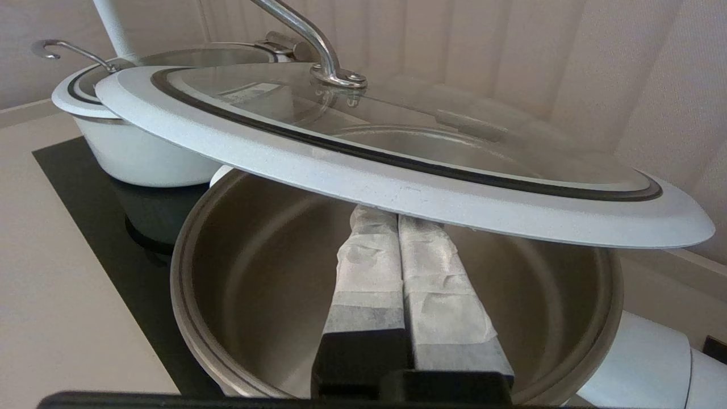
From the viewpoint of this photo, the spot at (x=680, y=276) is 36.4 cm away.
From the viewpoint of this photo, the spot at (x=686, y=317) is 33.5 cm away.
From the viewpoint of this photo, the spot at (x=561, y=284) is 29.2 cm away.
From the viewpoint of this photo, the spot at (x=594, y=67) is 36.6 cm away.
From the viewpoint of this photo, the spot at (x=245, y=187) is 34.9 cm away.
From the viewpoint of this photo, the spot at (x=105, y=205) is 50.5 cm away.
